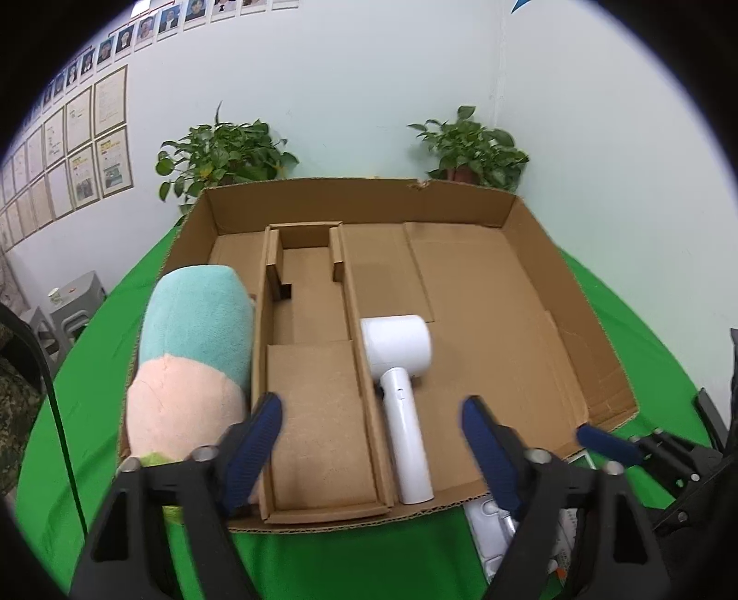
Which is nearer in depth, pixel (x=539, y=186) or pixel (x=598, y=273)?
(A) pixel (x=598, y=273)
(B) pixel (x=539, y=186)
=> (A)
For the log: distance between pixel (x=423, y=210) and pixel (x=444, y=464)?
(A) 458mm
(B) 325mm
=> (B)
Let me know whether pixel (x=425, y=143) is farther from the camera than 2100mm.
(A) No
(B) Yes
=> (A)
Report the depth value at pixel (x=423, y=210).
(A) 577mm
(B) 380mm
(C) 251mm
(D) 874mm
=> (B)
Compare the depth of pixel (x=494, y=192) and pixel (x=502, y=336); which is closer to the camera?
(A) pixel (x=494, y=192)
(B) pixel (x=502, y=336)
=> (B)
